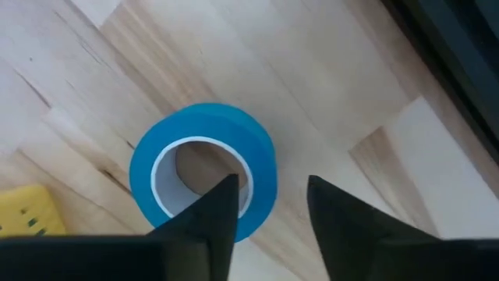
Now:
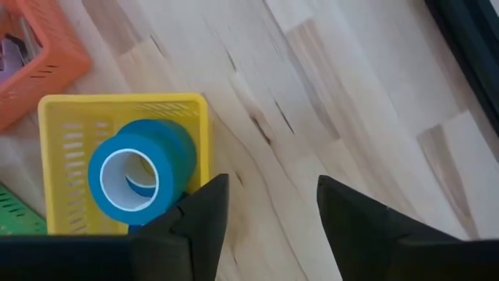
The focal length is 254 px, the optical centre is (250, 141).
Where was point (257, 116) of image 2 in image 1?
[110, 168]
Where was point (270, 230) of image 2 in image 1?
out of view
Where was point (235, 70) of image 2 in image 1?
[50, 106]
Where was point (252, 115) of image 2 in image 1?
[101, 168]
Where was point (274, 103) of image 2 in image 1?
[125, 144]
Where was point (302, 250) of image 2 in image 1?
out of view
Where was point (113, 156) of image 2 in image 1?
out of view
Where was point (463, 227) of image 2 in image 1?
hidden
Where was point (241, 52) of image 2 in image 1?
[46, 76]
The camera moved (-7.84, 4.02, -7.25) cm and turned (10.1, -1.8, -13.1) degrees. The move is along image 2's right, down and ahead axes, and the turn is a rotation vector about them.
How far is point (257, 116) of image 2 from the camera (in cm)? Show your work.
Same point in image 1: (110, 168)
Lens distortion: small
Corrected for the turn = (110, 168) rotated by (-10.1, 1.8, 13.1) degrees = (109, 181)
Disparity in x = 109 - 257 = -148 px
Pixels from centre = 109 - 250 = -141 px
Depth = (focal length * move right - pixels from centre * move ahead) / disparity = (254 * (-7.84) - (-141) * (-7.25)) / (-148) = (-1991.36 - 1022.25) / (-148) = -3013.61 / (-148) = 20.4 cm
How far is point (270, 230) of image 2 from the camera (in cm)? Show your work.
Same point in image 1: out of view, so can't triangulate
Depth by eye ≈ 20.9 cm
